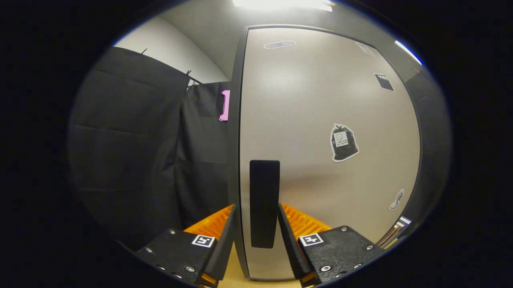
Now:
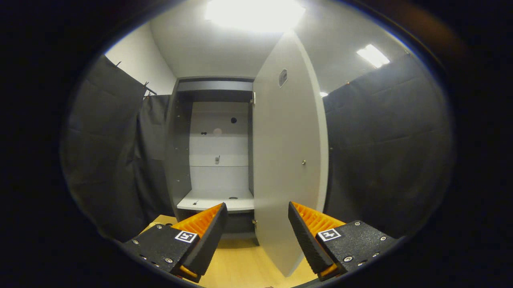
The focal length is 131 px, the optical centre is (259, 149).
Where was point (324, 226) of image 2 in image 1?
on the gripper
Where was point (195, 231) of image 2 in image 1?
on the gripper
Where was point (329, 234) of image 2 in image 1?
on the gripper
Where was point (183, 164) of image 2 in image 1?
hidden
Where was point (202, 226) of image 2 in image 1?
on the gripper
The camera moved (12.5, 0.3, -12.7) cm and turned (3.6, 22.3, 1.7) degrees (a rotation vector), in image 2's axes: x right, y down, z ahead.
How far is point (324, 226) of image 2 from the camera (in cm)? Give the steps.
In image 1: it moves with the camera, so can't triangulate
Depth ≈ 8.3 cm
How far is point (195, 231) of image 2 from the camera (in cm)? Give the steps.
In image 1: it moves with the camera, so can't triangulate
Depth ≈ 7.8 cm
